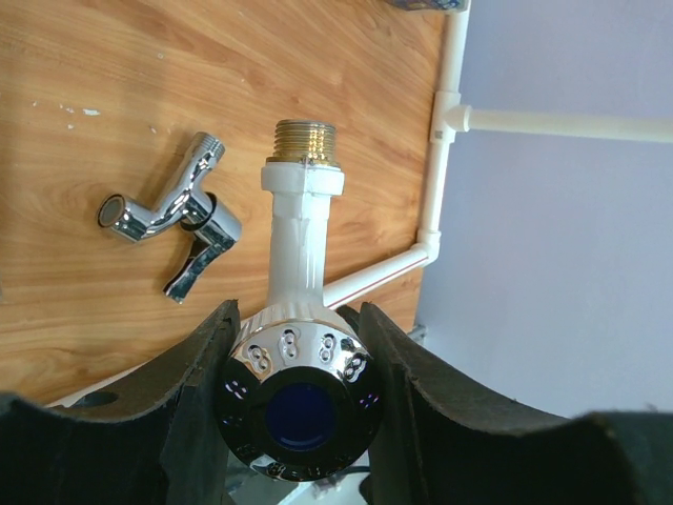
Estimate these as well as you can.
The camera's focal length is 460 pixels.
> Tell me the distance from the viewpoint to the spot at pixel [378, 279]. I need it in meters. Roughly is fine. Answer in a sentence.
In camera coordinates, the spot at pixel [378, 279] has a depth of 0.53 meters.
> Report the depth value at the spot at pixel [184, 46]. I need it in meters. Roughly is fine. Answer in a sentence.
In camera coordinates, the spot at pixel [184, 46] has a depth of 0.26 meters.
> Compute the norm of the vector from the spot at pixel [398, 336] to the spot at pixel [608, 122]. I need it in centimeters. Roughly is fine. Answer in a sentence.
From the spot at pixel [398, 336] to the spot at pixel [608, 122] it is 53 centimeters.
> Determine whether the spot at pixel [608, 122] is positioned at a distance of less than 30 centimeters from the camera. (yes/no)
No.
